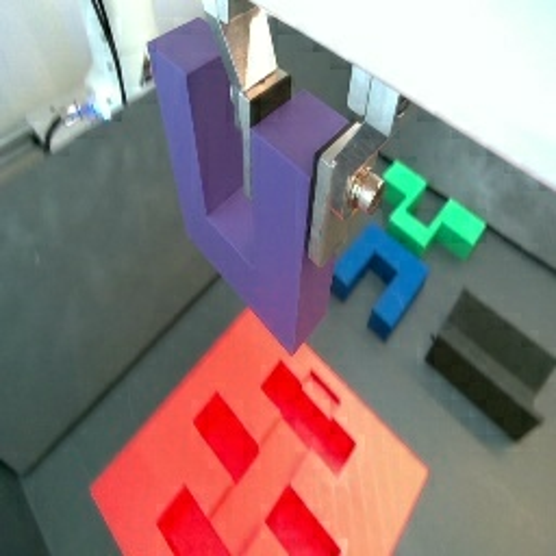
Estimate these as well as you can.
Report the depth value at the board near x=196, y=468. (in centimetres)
Approximately 32.7 cm
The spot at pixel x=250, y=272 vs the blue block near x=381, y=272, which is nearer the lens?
The spot at pixel x=250, y=272
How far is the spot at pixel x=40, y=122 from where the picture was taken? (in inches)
Approximately 20.7 in
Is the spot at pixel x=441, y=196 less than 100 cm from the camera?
Yes
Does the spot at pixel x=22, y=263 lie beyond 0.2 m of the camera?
Yes
